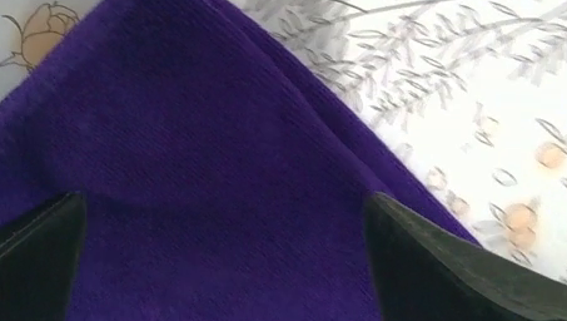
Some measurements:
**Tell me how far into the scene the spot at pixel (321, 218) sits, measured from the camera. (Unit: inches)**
Estimated at 6.8 inches.

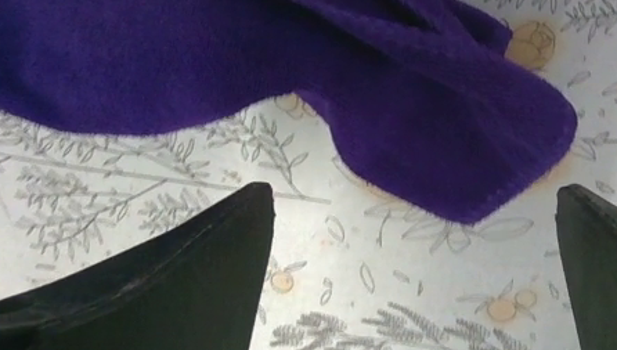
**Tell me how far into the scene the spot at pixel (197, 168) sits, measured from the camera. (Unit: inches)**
Estimated at 9.4 inches.

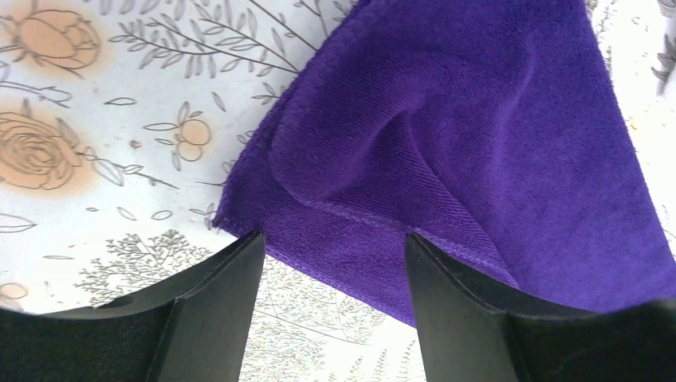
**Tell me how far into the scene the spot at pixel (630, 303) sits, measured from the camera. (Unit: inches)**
Estimated at 10.7 inches.

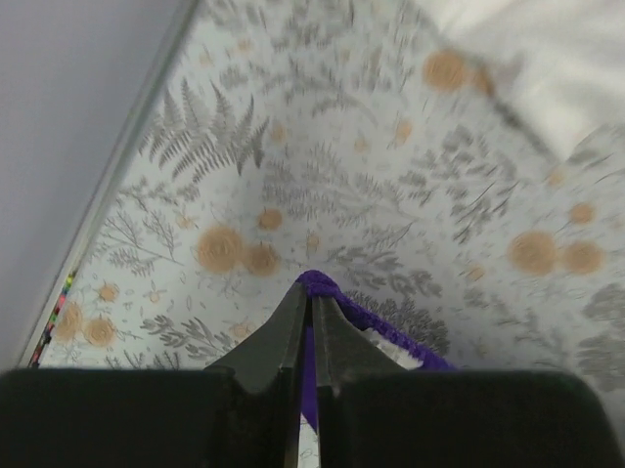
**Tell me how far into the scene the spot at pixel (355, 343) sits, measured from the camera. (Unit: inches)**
Estimated at 3.6 inches.

